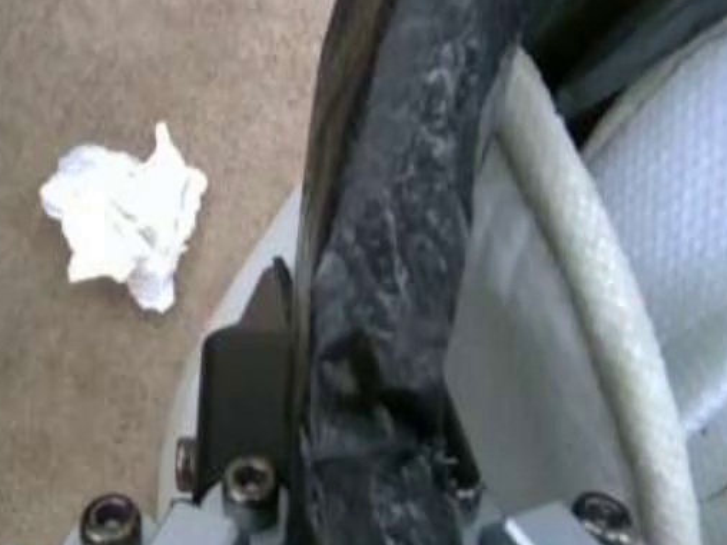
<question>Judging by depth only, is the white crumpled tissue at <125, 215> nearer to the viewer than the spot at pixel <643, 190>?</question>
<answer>No.</answer>
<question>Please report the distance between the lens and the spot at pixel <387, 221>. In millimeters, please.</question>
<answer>It's roughly 87 millimeters from the lens.</answer>
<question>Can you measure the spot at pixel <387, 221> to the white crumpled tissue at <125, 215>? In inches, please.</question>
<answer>approx 14 inches</answer>
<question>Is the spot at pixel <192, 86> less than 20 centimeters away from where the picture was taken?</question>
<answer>No.</answer>
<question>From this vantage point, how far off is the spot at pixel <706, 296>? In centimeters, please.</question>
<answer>Its depth is about 18 centimeters.</answer>
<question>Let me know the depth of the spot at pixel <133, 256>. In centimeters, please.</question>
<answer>It's roughly 40 centimeters from the lens.</answer>
